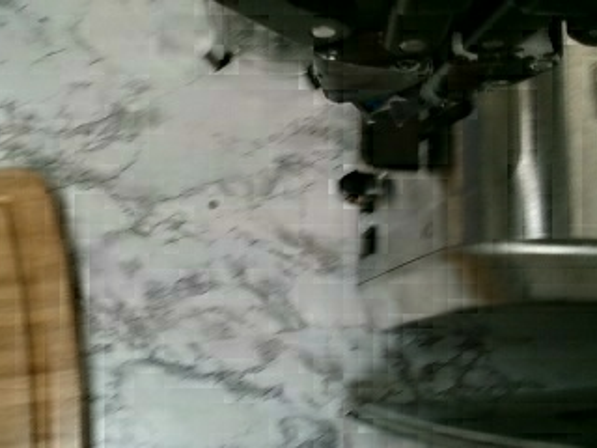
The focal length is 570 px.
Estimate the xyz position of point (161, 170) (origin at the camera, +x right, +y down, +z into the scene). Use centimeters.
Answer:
(-9.0, -3.5, 37.6)

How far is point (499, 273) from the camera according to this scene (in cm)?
21.0

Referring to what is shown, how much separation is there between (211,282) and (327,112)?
141 millimetres

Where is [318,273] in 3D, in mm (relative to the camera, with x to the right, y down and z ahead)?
(13, 32, 375)

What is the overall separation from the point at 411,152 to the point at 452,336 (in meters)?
0.19

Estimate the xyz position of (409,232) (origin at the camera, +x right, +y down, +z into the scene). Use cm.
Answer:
(5.0, 0.4, 25.9)

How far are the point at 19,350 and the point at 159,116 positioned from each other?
16.8 cm

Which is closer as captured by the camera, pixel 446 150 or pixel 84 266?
pixel 446 150

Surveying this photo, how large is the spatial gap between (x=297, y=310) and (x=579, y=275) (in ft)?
0.64

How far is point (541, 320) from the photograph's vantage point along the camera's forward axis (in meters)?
0.38

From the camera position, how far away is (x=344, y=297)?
374 millimetres

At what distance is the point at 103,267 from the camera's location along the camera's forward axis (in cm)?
35.8

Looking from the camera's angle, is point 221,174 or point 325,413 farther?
point 221,174

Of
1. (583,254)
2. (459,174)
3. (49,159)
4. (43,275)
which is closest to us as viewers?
(583,254)

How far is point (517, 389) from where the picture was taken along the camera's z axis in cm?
37.4

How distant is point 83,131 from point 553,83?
0.29m

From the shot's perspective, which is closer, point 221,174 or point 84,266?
point 84,266

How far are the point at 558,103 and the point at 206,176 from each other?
0.757 ft

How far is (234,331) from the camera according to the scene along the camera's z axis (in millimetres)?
361

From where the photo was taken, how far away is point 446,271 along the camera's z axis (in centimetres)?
22.8

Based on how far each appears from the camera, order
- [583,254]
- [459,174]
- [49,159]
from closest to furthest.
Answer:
[583,254]
[459,174]
[49,159]

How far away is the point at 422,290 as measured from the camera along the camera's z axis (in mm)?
254

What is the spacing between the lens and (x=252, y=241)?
37.4 centimetres
